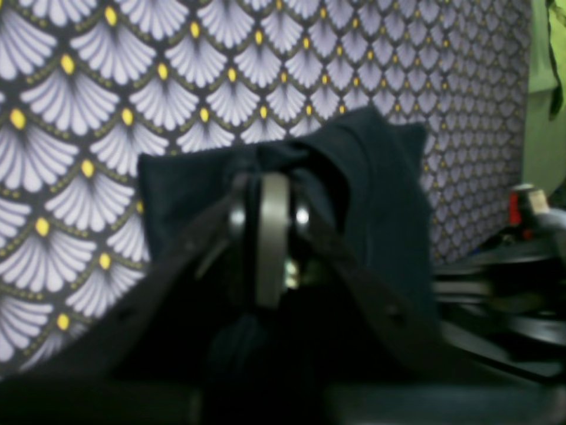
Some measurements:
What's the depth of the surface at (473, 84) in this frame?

392 mm.

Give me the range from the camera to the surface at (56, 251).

120 mm.

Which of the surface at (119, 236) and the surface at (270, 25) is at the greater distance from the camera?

The surface at (270, 25).

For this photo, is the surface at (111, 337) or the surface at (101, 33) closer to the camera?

The surface at (111, 337).

